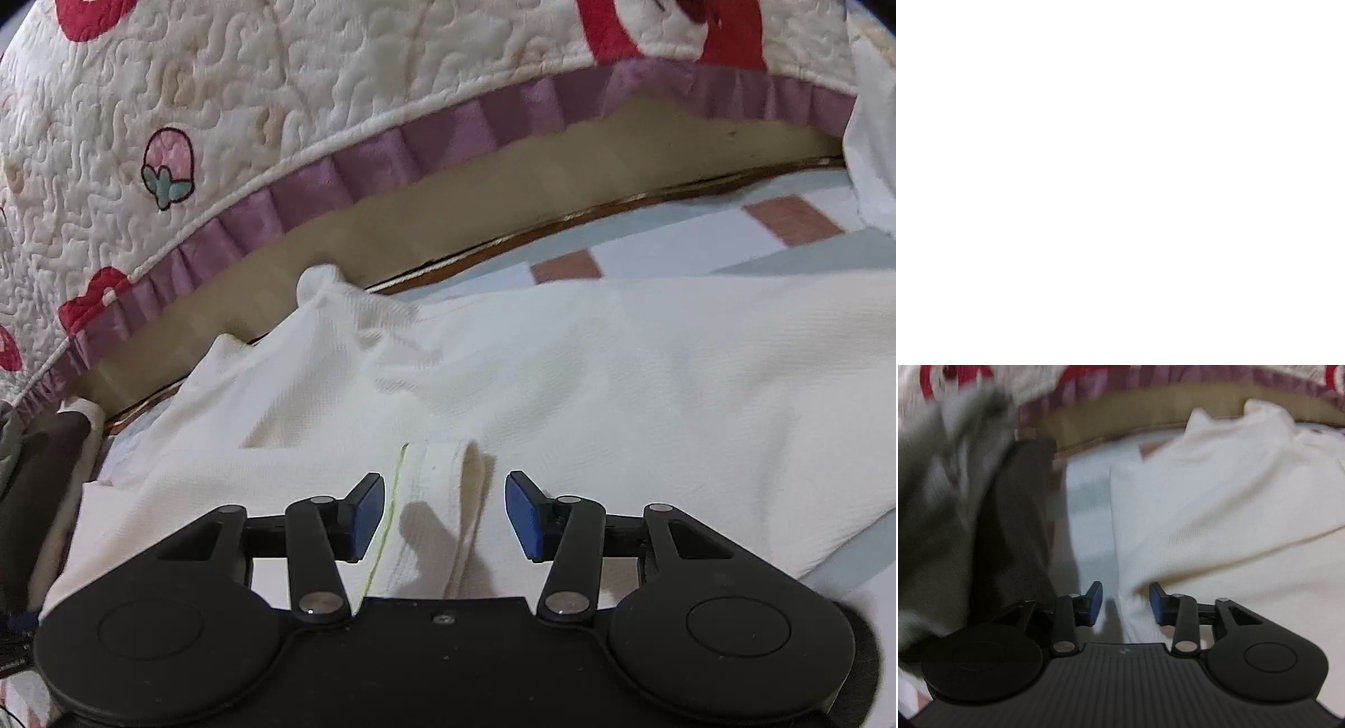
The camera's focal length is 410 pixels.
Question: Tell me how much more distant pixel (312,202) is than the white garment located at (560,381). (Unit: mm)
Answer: 120 mm

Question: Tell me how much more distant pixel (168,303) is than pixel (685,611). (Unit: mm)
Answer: 313 mm

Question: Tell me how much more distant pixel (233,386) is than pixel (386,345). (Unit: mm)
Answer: 50 mm

